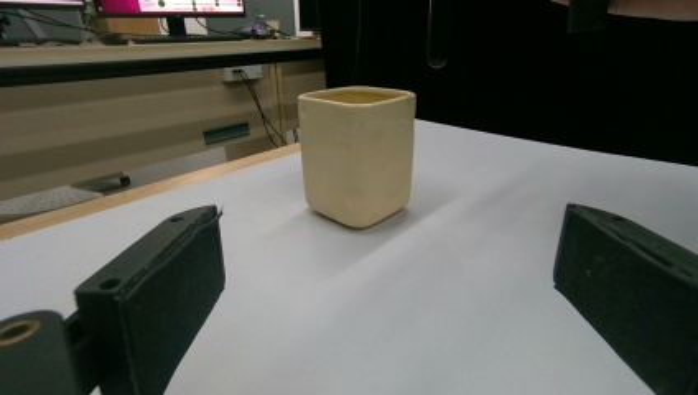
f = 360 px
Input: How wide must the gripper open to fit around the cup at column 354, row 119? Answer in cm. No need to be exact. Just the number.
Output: 10
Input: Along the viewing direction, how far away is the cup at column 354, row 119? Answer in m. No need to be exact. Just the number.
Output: 0.27
